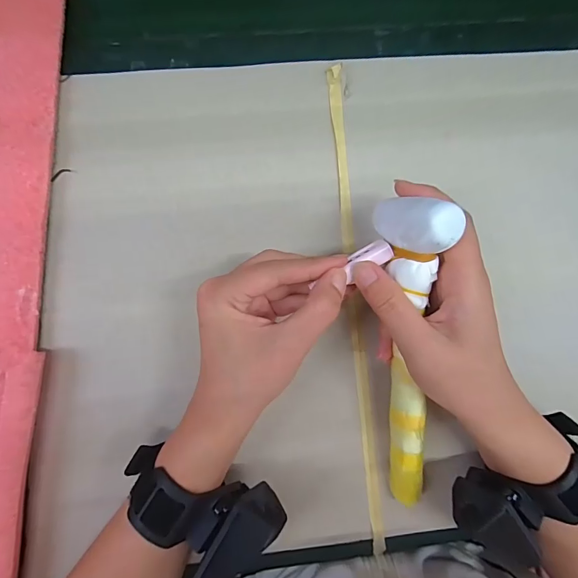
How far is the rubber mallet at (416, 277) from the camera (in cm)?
24.9
